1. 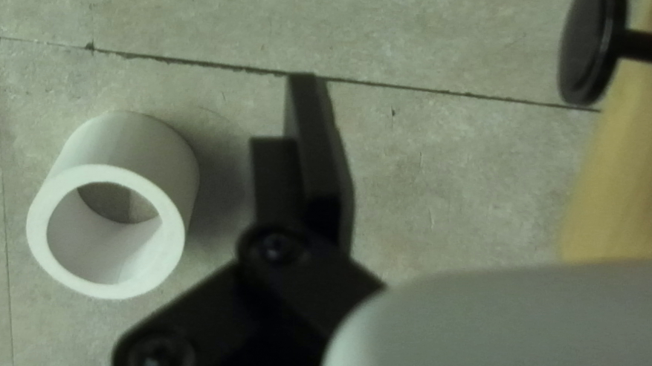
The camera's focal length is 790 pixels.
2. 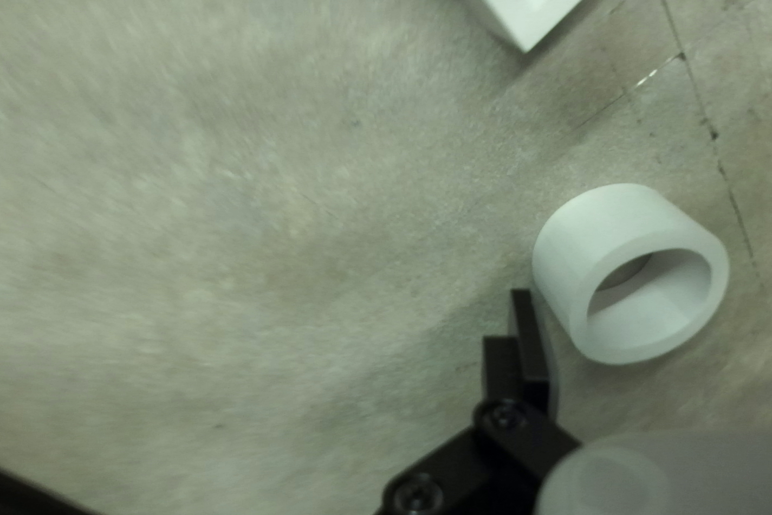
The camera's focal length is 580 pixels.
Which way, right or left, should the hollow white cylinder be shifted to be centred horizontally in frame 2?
left
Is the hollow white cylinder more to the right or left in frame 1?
left
